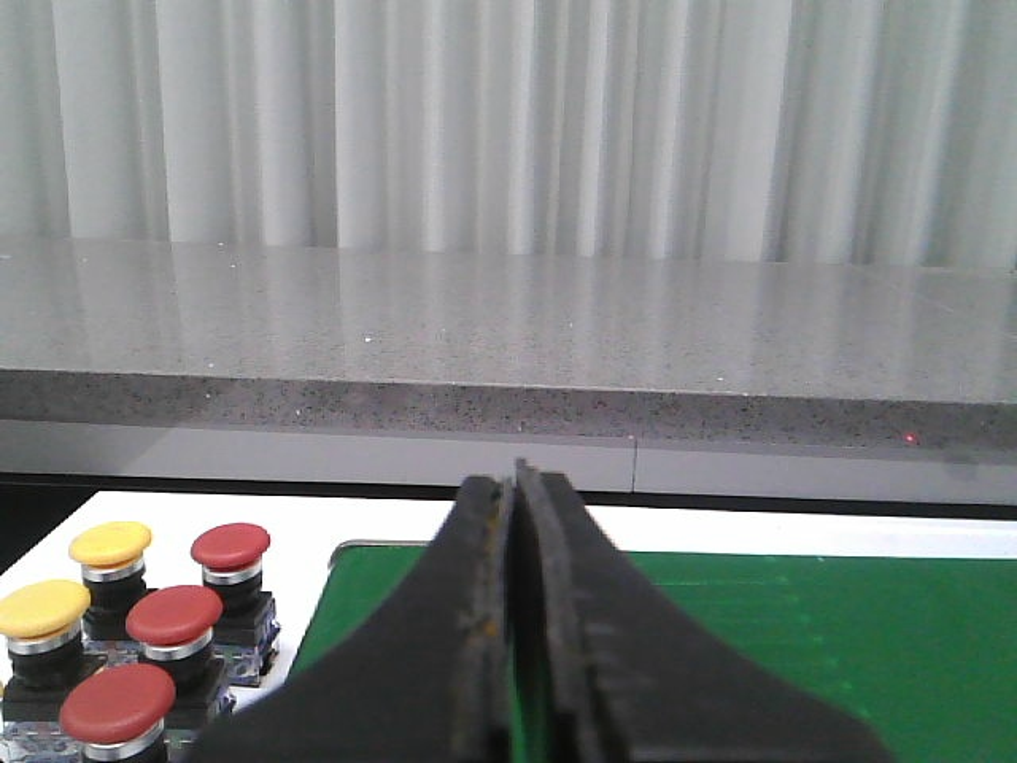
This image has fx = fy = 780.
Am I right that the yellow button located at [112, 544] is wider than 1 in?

Yes

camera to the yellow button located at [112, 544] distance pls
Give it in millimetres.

391 mm

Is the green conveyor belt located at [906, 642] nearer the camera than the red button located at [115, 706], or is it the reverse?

The red button

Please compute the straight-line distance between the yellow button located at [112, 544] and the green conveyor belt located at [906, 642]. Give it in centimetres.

37.3 cm

